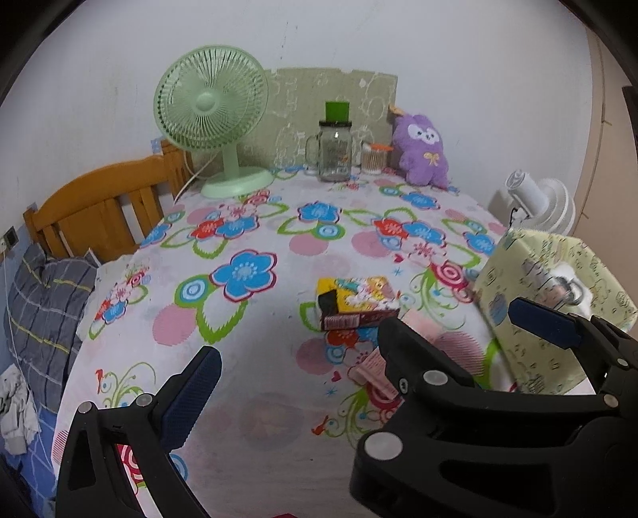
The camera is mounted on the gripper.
the depth at the spot at pixel (292, 400)? Use mm. Answer in JSON.

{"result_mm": 174}

For this image, is the spot at pixel (208, 140) less than 180 mm away from the camera? Answer in JSON.

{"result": false}

Calculate the distance from the spot at pixel (399, 82) to the spot at pixel (223, 201). Use mm. Answer in JSON.

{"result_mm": 548}

Next, the distance between the spot at pixel (142, 154) and the spot at pixel (181, 183). Use mm. Answer in JSON.

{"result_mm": 175}

For this image, is the camera closer to the spot at pixel (273, 221) or not, when compared with the spot at pixel (181, 183)? Answer in JSON.

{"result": true}

